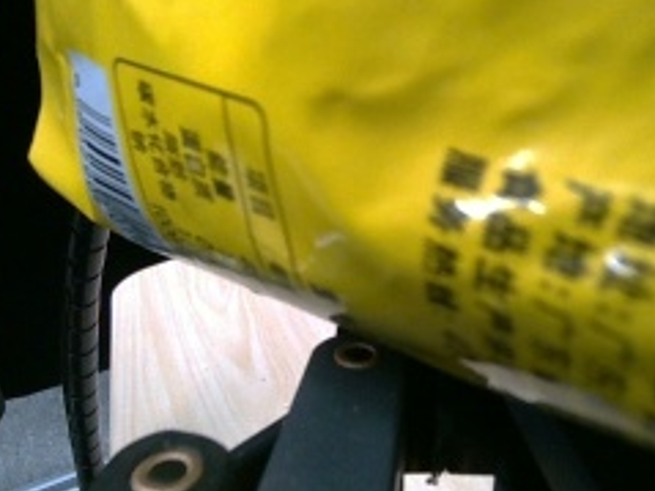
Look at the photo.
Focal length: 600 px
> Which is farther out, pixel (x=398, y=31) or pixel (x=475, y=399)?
pixel (x=475, y=399)
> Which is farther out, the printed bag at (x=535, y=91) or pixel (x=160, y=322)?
pixel (x=160, y=322)
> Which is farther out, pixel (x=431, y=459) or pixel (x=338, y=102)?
pixel (x=431, y=459)
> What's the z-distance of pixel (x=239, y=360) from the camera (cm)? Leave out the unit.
31.6
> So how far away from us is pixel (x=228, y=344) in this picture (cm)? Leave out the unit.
33.0
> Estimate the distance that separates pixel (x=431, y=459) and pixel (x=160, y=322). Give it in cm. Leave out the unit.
30.0
